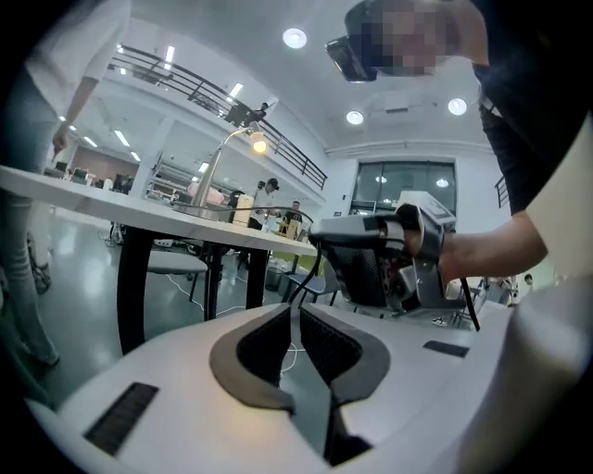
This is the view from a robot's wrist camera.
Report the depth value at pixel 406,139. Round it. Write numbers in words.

Three hundred twenty-three centimetres

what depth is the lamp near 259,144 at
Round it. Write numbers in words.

Fifty-one centimetres

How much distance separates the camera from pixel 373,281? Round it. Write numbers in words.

Sixteen centimetres

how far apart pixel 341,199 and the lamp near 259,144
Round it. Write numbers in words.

Four hundred sixty-two centimetres

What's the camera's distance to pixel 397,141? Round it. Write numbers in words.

Three hundred thirty-four centimetres

